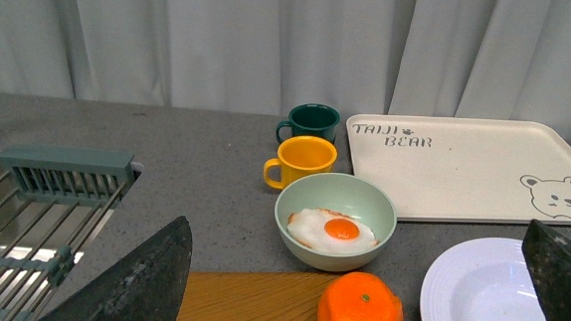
What left-right and up-down translation of the end effector aligns it with the orange, leaving depth alone (cm)?
2.4 cm to the right, 19.9 cm down.
Is the gripper going to be short of the orange even after moving 10 cm in the direction it points?
Yes.
